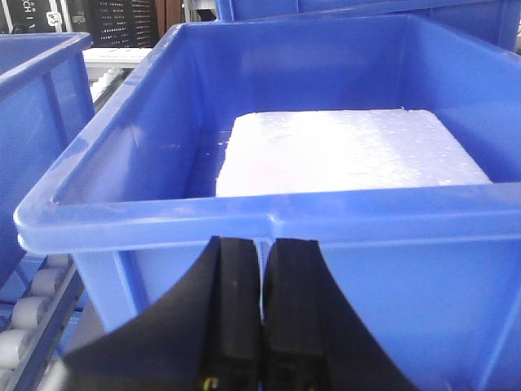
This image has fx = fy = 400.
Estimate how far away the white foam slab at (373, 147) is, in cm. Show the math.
Actual span ~ 23.7 cm
Edge pixels: (224, 155), (459, 143)
Apparent span = sqrt((459 - 224)**2 + (155 - 143)**2) = 235 px
Depth = focal length * actual span / apparent span = 400 * 23.7 / 235 = 40.3 cm
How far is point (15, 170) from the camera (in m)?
0.39
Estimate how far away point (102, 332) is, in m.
0.34
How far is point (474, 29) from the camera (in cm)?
60.9
